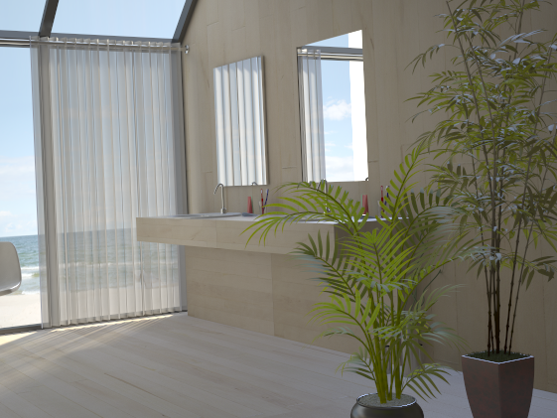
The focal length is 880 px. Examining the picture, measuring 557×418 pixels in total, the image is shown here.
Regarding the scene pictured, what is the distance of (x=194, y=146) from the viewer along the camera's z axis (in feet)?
22.2

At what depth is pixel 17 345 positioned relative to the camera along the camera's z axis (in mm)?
5699

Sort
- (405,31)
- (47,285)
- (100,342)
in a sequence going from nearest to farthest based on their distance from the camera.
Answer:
(405,31)
(100,342)
(47,285)

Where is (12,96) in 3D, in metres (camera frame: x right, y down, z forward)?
(-4.91, -2.07, 15.91)

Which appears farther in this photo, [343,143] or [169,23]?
[169,23]

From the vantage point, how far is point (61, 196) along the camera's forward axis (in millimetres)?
6221

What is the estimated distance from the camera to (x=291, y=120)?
5.66 metres

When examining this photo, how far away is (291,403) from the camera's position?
4.00 m

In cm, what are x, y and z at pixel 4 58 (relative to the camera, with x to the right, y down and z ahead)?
(-505, -278, 1586)

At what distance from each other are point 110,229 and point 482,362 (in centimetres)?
360

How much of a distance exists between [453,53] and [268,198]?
1.90 m

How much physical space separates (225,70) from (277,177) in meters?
0.97

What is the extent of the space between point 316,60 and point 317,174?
0.70m

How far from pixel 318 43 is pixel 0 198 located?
465 inches

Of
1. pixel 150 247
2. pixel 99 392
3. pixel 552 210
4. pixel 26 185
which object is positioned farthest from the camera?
pixel 26 185

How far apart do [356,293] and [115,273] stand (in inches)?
148

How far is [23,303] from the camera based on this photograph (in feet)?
52.7

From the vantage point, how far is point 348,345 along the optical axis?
507 cm

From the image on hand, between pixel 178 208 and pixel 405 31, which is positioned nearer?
pixel 405 31

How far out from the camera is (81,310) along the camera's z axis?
6342mm

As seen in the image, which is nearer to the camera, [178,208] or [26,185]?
[178,208]

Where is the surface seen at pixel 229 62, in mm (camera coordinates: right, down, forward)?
(-350, -1054, 6261)

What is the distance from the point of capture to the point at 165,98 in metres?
6.73
